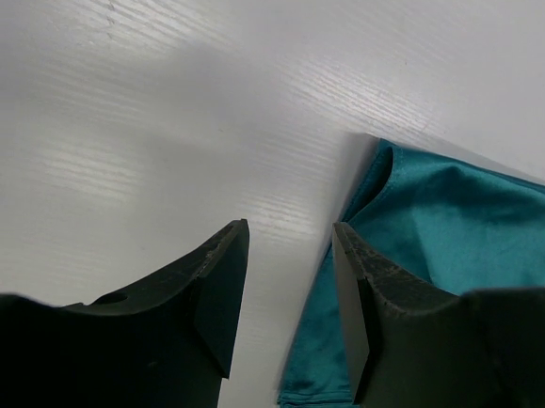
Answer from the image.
how much to nudge the hand left or right for the cloth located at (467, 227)
Give it in cm.
=> right: 14.2
Determine the axial distance between the fingertips and the cloth. Give it in cm. Digits only.
=> 8.5
